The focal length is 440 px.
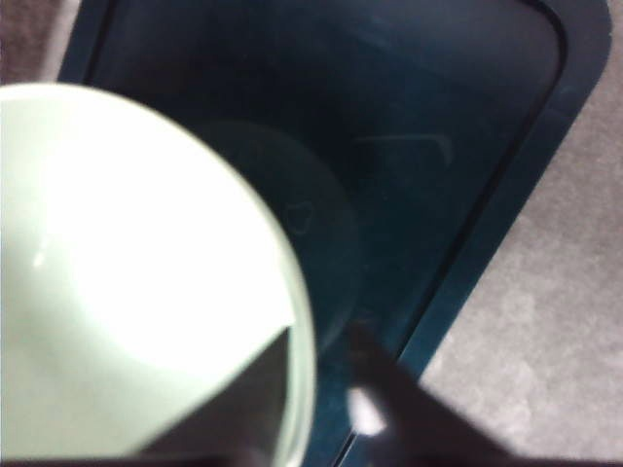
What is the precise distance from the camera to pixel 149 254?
14.6 cm

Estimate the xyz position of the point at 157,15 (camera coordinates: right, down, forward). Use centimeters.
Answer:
(-5.4, -7.3, 14.8)

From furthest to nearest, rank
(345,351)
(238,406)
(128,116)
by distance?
1. (345,351)
2. (128,116)
3. (238,406)

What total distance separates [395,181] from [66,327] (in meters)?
0.125

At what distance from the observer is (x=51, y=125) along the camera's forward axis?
11.7 centimetres

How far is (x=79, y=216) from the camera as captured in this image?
14.4 cm

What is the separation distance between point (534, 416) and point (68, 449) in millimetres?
158

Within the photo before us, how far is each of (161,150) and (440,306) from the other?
0.100 m

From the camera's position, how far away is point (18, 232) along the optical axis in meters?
0.144

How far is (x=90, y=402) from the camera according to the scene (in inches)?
5.92

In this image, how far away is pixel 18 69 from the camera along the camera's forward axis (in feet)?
0.534

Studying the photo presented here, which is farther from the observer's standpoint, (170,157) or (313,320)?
(313,320)

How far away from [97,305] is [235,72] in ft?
0.306

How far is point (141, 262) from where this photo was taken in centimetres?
14.8

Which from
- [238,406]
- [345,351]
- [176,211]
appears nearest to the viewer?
[238,406]

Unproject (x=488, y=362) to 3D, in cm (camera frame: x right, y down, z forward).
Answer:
(5.8, 4.5, 15.3)

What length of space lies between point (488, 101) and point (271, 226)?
82 mm

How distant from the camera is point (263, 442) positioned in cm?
7.7

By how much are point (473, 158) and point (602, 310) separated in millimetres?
66

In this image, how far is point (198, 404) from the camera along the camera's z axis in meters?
0.146

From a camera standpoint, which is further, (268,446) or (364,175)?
(364,175)

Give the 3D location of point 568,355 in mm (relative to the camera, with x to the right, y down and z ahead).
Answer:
(83, 41, 148)

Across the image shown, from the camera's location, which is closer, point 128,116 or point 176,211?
point 128,116
